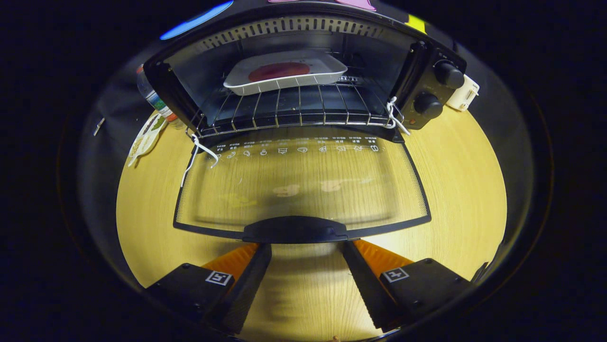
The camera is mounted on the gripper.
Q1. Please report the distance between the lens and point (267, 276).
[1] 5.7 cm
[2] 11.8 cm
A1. [2] 11.8 cm

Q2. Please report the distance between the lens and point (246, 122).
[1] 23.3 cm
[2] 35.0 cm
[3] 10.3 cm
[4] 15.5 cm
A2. [4] 15.5 cm

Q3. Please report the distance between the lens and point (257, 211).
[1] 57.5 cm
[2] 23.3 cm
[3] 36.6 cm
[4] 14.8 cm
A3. [4] 14.8 cm

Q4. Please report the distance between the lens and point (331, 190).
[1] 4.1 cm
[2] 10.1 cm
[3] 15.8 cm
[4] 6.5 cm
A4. [3] 15.8 cm

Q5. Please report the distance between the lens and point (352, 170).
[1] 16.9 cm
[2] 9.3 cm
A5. [1] 16.9 cm

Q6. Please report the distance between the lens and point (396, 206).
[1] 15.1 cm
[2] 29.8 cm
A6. [1] 15.1 cm

